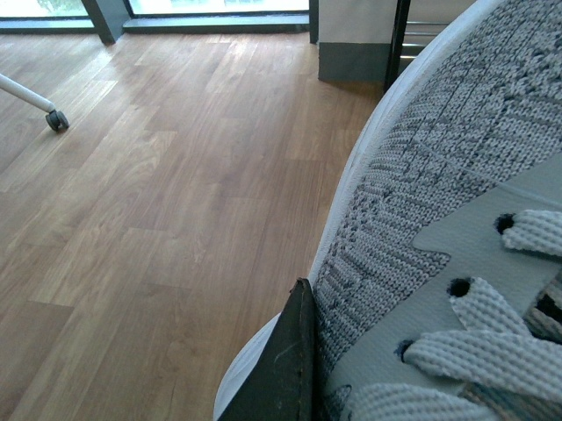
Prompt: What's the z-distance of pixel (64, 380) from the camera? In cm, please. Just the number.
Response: 53.4

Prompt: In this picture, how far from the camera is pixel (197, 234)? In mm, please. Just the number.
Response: 684

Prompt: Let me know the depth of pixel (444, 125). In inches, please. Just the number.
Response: 3.3

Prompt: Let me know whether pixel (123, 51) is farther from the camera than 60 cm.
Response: yes

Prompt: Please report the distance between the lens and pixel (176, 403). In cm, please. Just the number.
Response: 49.5

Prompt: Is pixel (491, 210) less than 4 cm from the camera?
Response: no

